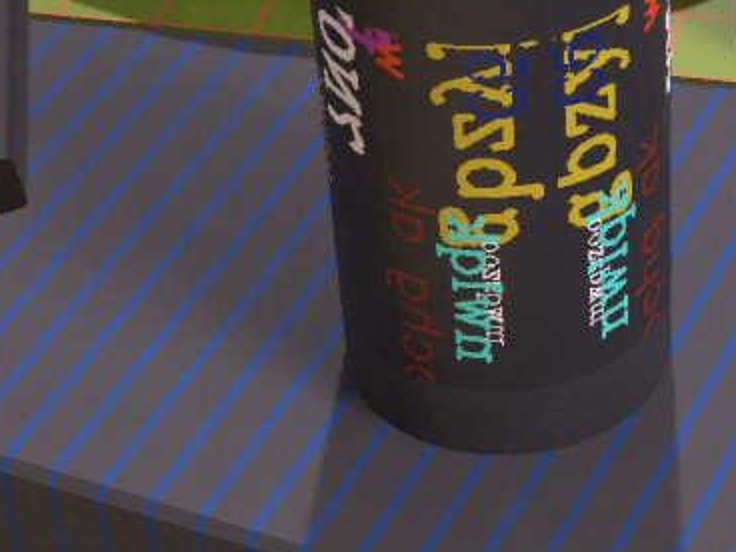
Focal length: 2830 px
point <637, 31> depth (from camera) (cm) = 44.2
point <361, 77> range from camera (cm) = 44.5
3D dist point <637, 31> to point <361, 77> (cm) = 4.4
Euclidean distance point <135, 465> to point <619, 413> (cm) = 8.4
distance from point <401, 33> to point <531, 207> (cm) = 3.8
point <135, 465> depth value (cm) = 49.1
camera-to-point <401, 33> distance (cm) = 43.3
